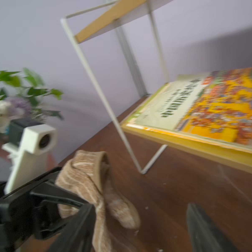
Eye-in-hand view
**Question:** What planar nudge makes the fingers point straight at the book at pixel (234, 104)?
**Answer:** 5.8 in right, then 0.8 in up

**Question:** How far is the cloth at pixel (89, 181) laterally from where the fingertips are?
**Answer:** 2.1 in left

